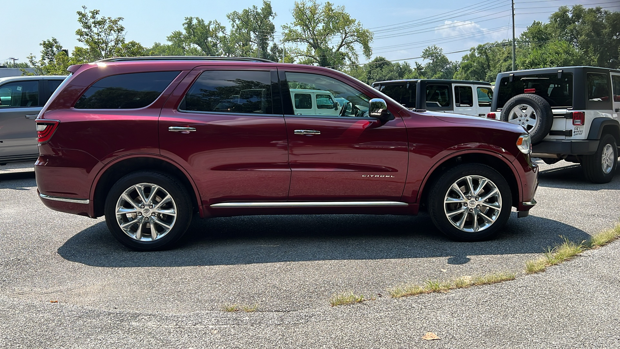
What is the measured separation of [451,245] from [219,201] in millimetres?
2349

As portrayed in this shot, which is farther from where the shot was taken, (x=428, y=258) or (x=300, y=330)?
(x=428, y=258)

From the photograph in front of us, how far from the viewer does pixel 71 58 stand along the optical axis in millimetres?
35000

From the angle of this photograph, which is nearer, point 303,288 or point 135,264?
point 303,288

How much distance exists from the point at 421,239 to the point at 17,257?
13.0 feet

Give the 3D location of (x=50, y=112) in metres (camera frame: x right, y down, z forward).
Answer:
(-2.49, -0.60, 4.71)

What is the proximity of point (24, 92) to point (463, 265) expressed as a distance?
30.1 feet

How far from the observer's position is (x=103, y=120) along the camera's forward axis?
4.64m

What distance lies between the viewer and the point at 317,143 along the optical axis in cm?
477

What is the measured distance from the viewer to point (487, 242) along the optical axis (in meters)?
5.01

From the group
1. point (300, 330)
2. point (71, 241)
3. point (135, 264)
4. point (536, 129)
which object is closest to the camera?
point (300, 330)

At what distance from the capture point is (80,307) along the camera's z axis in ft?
11.3

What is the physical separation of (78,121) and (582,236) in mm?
5192

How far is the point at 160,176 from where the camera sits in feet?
15.4

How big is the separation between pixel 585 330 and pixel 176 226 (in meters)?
3.47

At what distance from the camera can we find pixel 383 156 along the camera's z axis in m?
4.84

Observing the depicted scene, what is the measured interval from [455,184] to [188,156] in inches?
104

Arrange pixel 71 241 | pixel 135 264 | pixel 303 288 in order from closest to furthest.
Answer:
pixel 303 288, pixel 135 264, pixel 71 241

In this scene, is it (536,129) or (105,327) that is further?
(536,129)

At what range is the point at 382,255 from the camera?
4.58 m

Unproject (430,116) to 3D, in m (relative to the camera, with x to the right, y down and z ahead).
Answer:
(1.22, -0.58, 4.99)

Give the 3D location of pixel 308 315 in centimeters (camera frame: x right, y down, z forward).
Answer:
(-1, 93, 324)

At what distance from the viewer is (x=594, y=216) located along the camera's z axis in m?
6.05
